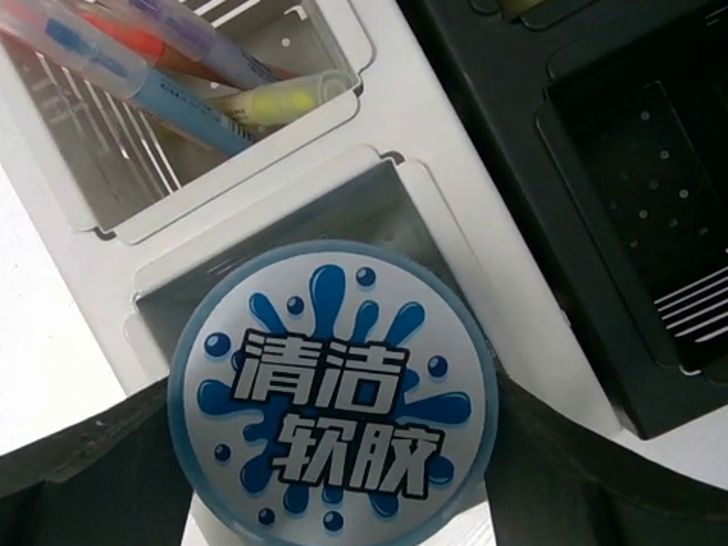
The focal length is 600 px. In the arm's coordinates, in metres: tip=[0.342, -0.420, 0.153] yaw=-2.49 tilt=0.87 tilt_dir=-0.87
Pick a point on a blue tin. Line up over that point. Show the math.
Blue tin: pixel (335, 400)
Going straight down, the gripper lands at: (340, 380)
Offset right in the picture ~ 0.003 m
Offset up in the picture ~ 0.001 m
Picture right, in the arm's axes = (cos(yaw), sin(yaw)) = (cos(-2.49), sin(-2.49)) = (-0.795, -0.606)
Picture up, in the arm's axes = (-sin(yaw), cos(yaw)) = (0.606, -0.795)
Move = offset right * picture right + offset up * picture up = 0.003 * (-0.795, -0.606) + 0.001 * (0.606, -0.795) = (-0.002, -0.003) m
Goal = tip + move = (0.342, -0.420) + (-0.002, -0.003) = (0.340, -0.423) m
Distance to move = sqrt((-0.002)**2 + (-0.003)**2) = 0.004 m
Lined up already (within 0.02 m)? 0.004 < 0.02, so yes
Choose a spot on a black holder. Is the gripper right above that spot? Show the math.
Black holder: pixel (521, 136)
Going straight down, the gripper lands at: (340, 380)
Offset right in the picture ~ 0.043 m
Offset up in the picture ~ 0.058 m
Picture right, in the arm's axes = (cos(yaw), sin(yaw)) = (cos(-2.49), sin(-2.49)) = (-0.795, -0.606)
Picture up, in the arm's axes = (-sin(yaw), cos(yaw)) = (0.606, -0.795)
Move = offset right * picture right + offset up * picture up = 0.043 * (-0.795, -0.606) + 0.058 * (0.606, -0.795) = (0.001, -0.072) m
Goal = tip + move = (0.342, -0.420) + (0.001, -0.072) = (0.343, -0.492) m
Distance to move = sqrt(0.001**2 + (-0.072)**2) = 0.072 m
Lined up (within 0.02 m)? 0.072 >= 0.02, so no
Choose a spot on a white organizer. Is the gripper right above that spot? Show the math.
White organizer: pixel (383, 105)
Going straight down, the gripper lands at: (340, 380)
Offset right in the picture ~ 0.011 m
Offset up in the picture ~ 0.066 m
Picture right, in the arm's axes = (cos(yaw), sin(yaw)) = (cos(-2.49), sin(-2.49)) = (-0.795, -0.606)
Picture up, in the arm's axes = (-sin(yaw), cos(yaw)) = (0.606, -0.795)
Move = offset right * picture right + offset up * picture up = 0.011 * (-0.795, -0.606) + 0.066 * (0.606, -0.795) = (0.031, -0.059) m
Goal = tip + move = (0.342, -0.420) + (0.031, -0.059) = (0.373, -0.479) m
Distance to move = sqrt(0.031**2 + (-0.059)**2) = 0.067 m
Lined up (within 0.02 m)? 0.067 >= 0.02, so no
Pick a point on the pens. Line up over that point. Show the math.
Pens: pixel (170, 67)
Going straight down, the gripper lands at: (340, 380)
Offset right in the picture ~ -0.055 m
Offset up in the picture ~ 0.092 m
Picture right, in the arm's axes = (cos(yaw), sin(yaw)) = (cos(-2.49), sin(-2.49)) = (-0.795, -0.606)
Picture up, in the arm's axes = (-sin(yaw), cos(yaw)) = (0.606, -0.795)
Move = offset right * picture right + offset up * picture up = -0.055 * (-0.795, -0.606) + 0.092 * (0.606, -0.795) = (0.099, -0.040) m
Goal = tip + move = (0.342, -0.420) + (0.099, -0.040) = (0.441, -0.460) m
Distance to move = sqrt(0.099**2 + (-0.040)**2) = 0.107 m
Lined up already (within 0.02 m)? 0.107 >= 0.02, so no
